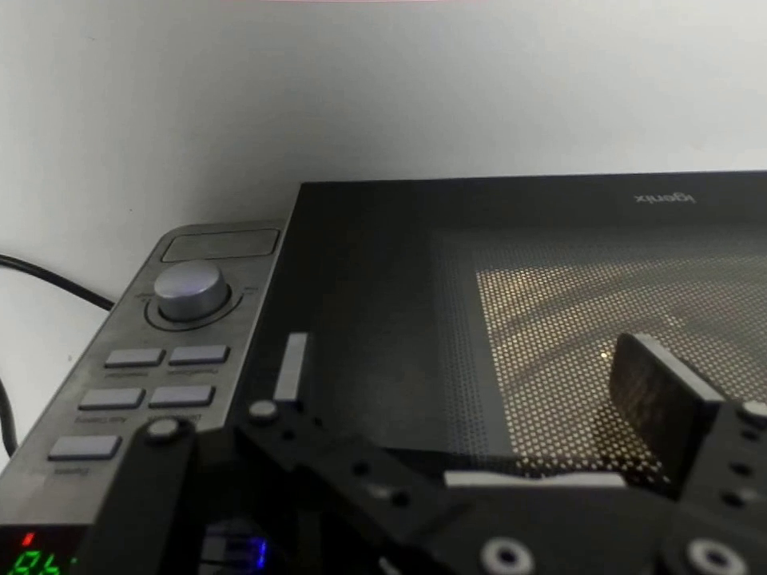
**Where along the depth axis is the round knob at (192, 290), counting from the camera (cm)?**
23.7 centimetres

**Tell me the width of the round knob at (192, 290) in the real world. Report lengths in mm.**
29 millimetres

